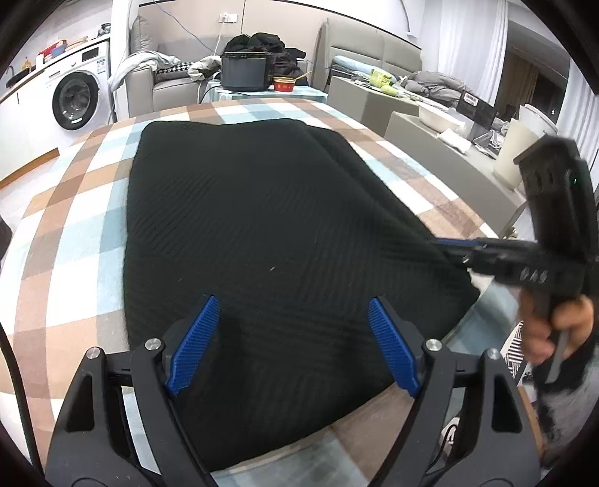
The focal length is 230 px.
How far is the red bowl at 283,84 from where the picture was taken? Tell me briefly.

Roughly 42.5 in.

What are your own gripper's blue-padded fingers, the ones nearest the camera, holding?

Nothing, they're open

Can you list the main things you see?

I see a black ribbed cloth on a checkered tablecloth, another gripper held by a hand, a washing machine, a grey sofa, and a cluttered grey surface.

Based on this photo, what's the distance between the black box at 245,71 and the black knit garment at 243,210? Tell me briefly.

Around 43.9 in, point to point.

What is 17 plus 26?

43

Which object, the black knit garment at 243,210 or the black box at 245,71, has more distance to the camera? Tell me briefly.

I think the black box.

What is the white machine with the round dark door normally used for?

Washing clothes

